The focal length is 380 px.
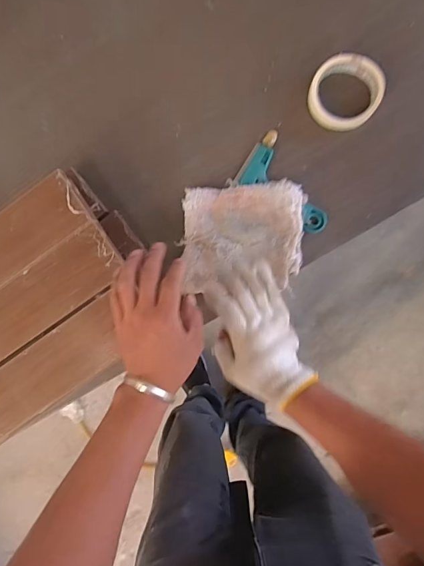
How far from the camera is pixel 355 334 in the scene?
1.202m

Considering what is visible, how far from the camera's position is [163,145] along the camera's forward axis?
56.3cm

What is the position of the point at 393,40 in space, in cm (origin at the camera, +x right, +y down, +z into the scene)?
(25.0, -33.6, 53.8)

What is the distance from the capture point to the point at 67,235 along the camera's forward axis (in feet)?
1.643

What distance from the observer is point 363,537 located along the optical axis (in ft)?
1.893

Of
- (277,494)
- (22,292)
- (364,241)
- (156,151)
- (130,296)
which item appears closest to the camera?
(130,296)

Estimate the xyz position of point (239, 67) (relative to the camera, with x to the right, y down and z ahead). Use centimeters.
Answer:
(3.8, -30.7, 54.5)

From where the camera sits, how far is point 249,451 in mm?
883

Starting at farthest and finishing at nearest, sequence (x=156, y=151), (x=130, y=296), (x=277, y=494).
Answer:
(x=277, y=494)
(x=156, y=151)
(x=130, y=296)

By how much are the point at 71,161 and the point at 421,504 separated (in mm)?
591

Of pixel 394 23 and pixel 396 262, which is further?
pixel 396 262

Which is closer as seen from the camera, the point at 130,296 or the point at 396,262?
the point at 130,296

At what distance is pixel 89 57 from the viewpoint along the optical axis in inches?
22.25

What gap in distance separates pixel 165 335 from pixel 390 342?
0.988m

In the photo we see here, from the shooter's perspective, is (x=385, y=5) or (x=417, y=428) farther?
(x=417, y=428)

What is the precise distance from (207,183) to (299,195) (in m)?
0.134

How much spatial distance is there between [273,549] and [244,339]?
1.038 feet

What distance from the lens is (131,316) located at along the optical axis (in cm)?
41.7

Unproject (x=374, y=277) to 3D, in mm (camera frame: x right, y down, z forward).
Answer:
(495, -18, 1188)

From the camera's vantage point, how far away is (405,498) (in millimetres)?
359

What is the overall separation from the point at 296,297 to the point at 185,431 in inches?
24.44

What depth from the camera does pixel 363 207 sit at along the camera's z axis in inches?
21.75

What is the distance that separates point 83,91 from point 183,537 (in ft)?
2.197
